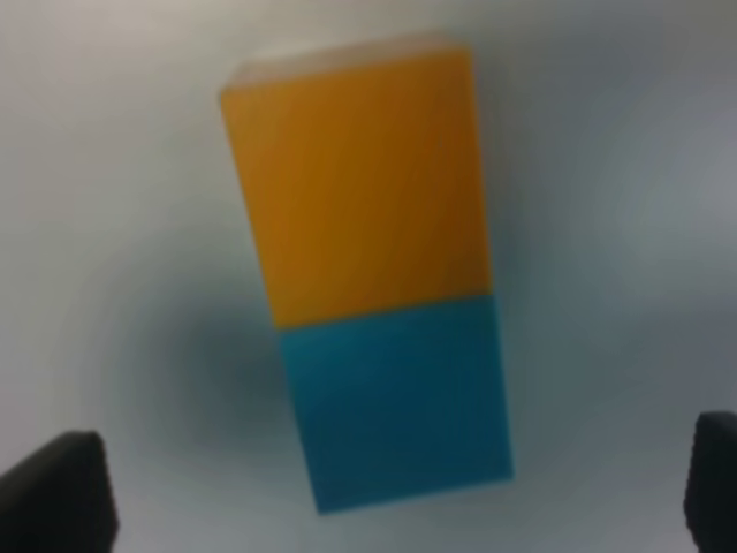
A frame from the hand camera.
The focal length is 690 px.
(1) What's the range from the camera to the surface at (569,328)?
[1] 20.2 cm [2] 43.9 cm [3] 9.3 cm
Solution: 1
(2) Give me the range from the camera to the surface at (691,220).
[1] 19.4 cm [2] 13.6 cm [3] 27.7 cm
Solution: 1
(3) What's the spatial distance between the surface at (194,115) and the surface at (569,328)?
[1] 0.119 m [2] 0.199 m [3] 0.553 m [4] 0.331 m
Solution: 1
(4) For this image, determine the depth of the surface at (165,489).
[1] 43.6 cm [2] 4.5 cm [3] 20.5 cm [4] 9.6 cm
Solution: 3
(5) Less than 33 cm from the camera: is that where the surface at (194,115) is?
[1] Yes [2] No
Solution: 1
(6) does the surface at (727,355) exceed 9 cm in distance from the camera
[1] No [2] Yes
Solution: 2
